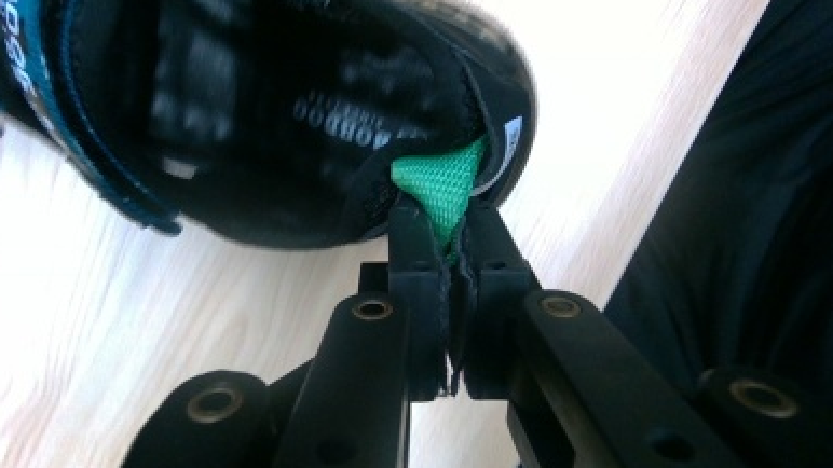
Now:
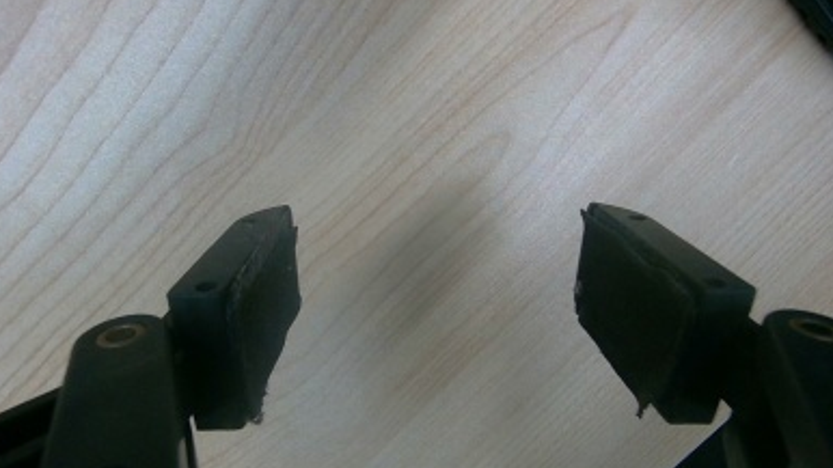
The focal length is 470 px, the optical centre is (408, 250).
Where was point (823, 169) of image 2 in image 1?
hidden
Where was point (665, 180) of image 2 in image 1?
hidden
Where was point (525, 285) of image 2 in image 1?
hidden
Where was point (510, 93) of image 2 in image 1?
[232, 291]
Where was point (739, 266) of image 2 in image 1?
hidden
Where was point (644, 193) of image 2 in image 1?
hidden
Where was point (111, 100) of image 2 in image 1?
out of view
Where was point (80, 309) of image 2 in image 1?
out of view
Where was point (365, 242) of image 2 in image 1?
hidden
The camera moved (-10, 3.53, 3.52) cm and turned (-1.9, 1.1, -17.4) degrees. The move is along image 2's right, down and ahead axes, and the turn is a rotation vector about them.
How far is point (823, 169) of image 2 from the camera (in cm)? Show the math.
Match in image 1: hidden, so can't triangulate
Depth: about 14.7 cm
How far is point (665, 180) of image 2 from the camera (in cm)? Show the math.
Match in image 1: hidden, so can't triangulate
Depth: about 14.6 cm
